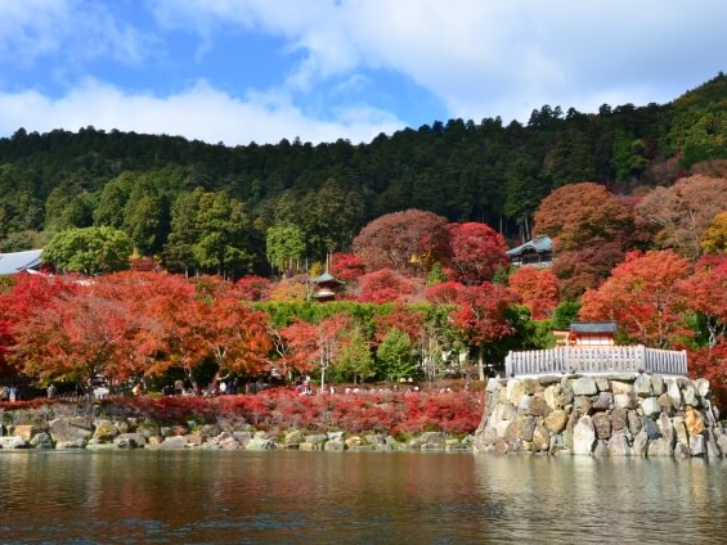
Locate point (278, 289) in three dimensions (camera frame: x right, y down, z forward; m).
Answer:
(-6.75, 1.38, 63.66)

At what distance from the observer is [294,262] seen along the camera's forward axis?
7701cm

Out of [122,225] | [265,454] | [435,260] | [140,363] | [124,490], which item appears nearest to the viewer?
[124,490]

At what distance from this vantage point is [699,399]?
2804 centimetres

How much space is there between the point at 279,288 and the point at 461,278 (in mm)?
14629

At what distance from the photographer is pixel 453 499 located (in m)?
16.0

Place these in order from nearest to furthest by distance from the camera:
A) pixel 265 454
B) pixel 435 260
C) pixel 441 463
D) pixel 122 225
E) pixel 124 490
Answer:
pixel 124 490 → pixel 441 463 → pixel 265 454 → pixel 435 260 → pixel 122 225

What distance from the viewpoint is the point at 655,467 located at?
2268 cm

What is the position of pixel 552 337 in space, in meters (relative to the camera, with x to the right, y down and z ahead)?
(10.92, 3.75, 46.41)

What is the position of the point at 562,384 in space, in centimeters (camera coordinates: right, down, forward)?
(671, 379, 2706)

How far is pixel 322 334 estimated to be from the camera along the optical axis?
41.3m

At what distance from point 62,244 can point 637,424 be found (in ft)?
181

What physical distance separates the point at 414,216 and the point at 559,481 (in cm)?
4680

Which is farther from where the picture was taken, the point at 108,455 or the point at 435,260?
the point at 435,260

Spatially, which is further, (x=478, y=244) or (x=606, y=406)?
(x=478, y=244)

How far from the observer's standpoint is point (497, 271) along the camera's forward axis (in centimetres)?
6328

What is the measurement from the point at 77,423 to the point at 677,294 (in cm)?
2667

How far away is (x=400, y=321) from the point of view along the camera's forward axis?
4389cm

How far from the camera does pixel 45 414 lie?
111 feet

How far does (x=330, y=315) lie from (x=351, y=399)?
9.74 m

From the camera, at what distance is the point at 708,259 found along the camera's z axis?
52.1 metres

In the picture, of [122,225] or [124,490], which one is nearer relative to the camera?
[124,490]

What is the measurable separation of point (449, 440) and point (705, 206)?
35603mm
